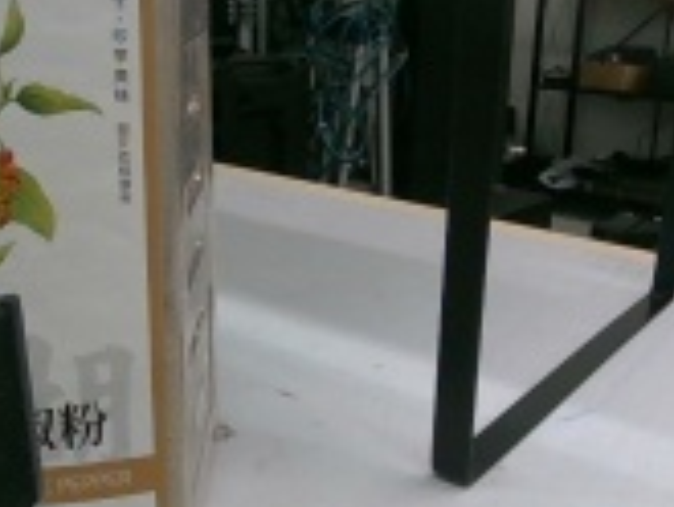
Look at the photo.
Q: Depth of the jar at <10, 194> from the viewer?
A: 0.16 m.
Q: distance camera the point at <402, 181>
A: 2.67 m.
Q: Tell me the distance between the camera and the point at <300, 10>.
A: 2.65 m.
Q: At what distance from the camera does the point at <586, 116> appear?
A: 3.35 m.
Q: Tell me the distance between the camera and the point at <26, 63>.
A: 0.15 m.
